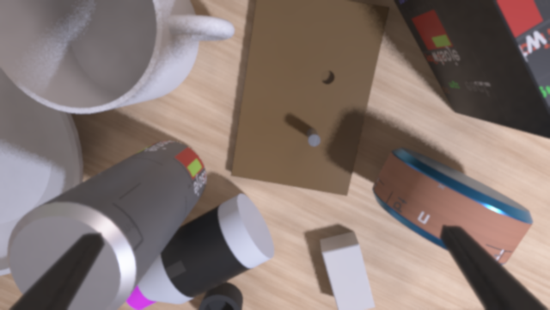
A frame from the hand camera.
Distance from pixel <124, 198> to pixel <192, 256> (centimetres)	9.0
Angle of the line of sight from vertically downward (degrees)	14
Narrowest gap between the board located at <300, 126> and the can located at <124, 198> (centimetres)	1.8
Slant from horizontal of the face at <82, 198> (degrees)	90
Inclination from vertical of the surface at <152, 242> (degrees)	0
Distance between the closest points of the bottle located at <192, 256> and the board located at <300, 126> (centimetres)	1.1
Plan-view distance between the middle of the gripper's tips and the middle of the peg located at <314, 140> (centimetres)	2.0
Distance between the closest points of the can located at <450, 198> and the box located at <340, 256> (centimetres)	3.8
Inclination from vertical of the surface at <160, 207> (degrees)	0
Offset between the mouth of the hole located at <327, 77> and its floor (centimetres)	0.5
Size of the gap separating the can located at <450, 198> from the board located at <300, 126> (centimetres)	1.9
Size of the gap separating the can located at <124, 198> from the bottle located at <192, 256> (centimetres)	0.6
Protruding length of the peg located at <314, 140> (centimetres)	2.5
